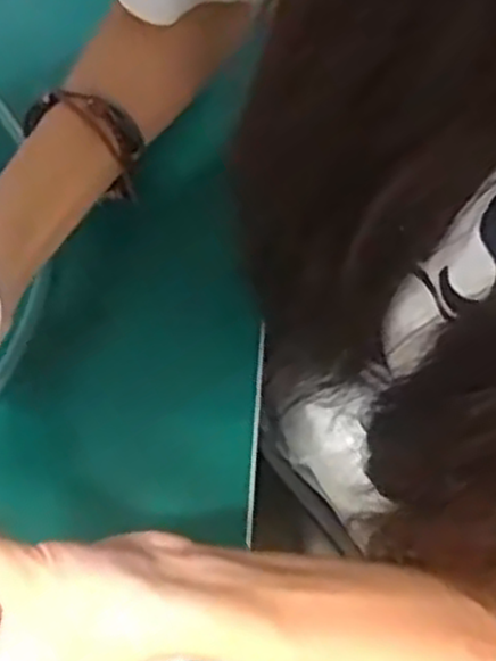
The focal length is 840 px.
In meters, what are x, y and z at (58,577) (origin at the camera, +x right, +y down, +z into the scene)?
(-0.070, 0.090, 0.305)

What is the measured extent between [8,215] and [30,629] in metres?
0.17

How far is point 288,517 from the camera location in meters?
0.57

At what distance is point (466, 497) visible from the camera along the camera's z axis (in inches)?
14.00

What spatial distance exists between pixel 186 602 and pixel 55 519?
143 mm

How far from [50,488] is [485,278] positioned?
0.25 metres

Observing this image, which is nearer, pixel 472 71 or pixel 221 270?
pixel 472 71

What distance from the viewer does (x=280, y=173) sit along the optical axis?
0.43 metres

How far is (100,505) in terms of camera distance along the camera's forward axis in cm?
43.6

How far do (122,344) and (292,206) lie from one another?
0.387 ft

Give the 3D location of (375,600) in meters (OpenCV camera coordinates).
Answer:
(0.047, 0.102, 0.334)

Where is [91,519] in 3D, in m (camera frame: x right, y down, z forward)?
(-0.082, 0.097, 0.433)

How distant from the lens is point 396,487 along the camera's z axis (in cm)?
38.4

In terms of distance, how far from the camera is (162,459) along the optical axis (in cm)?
45.0

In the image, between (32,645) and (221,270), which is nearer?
(32,645)

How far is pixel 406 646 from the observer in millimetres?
324

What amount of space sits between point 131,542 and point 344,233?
0.606 ft

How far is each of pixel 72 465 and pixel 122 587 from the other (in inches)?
5.59

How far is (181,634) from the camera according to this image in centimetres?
30.8

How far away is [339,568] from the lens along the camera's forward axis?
345 mm
